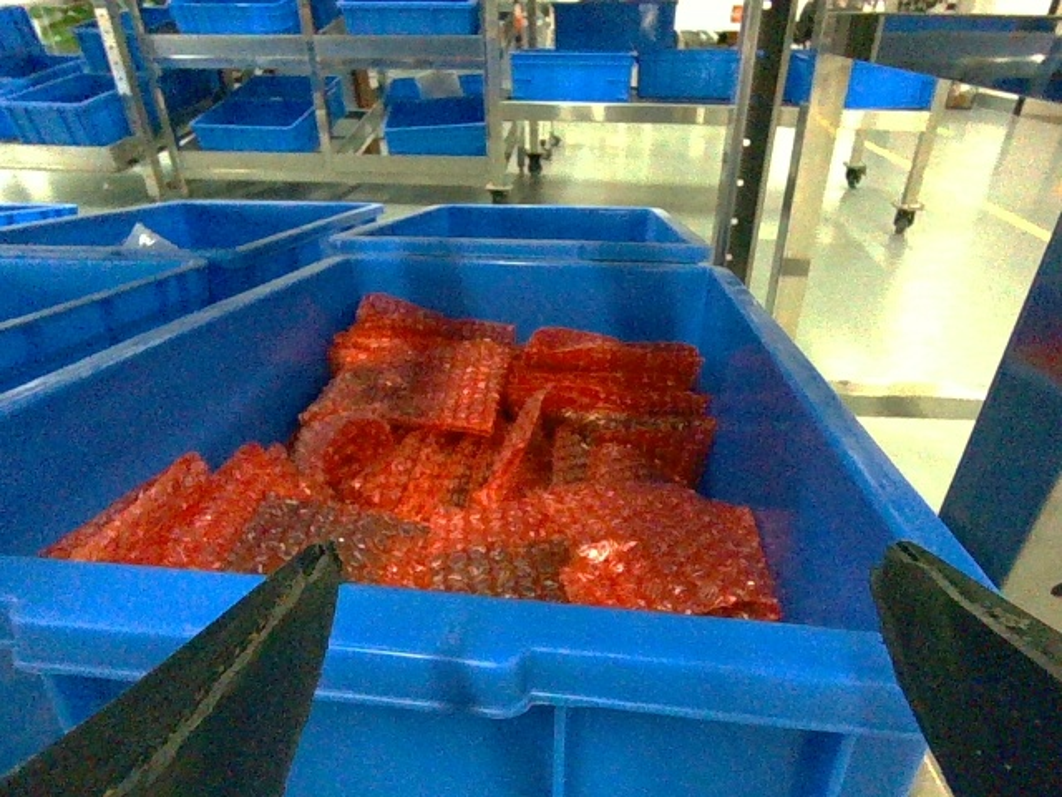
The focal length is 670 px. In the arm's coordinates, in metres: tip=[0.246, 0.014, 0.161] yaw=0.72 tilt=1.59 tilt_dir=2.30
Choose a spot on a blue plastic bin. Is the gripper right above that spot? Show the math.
Blue plastic bin: at (455, 696)
Where the gripper would land: (589, 743)
Error right in the image ≈ -0.028 m
Error up in the image ≈ 0.019 m
Image right, in the arm's axes = (cos(yaw), sin(yaw)) = (cos(0.72), sin(0.72)) = (0.752, 0.659)
Image up, in the arm's axes = (-sin(yaw), cos(yaw)) = (-0.659, 0.752)
Move = error right · image right + error up · image up = -0.028 · (0.752, 0.659) + 0.019 · (-0.659, 0.752) = (-0.034, -0.004) m
Goal = tip + move = (0.246, 0.014) + (-0.034, -0.004) = (0.212, 0.010) m
Length of the move = √((-0.034)² + (-0.004)²) = 0.034 m
Lined up (within 0.02 m)? 0.034 ≥ 0.02, so no
